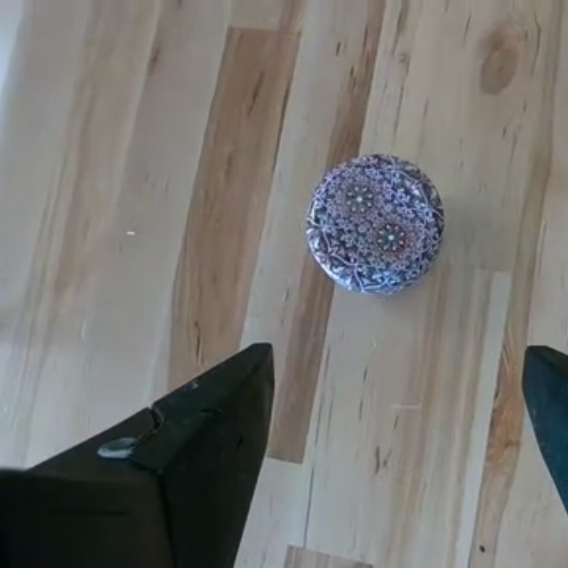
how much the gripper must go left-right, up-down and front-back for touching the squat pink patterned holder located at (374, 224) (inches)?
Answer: left 0.1, up 0.2, forward 5.0
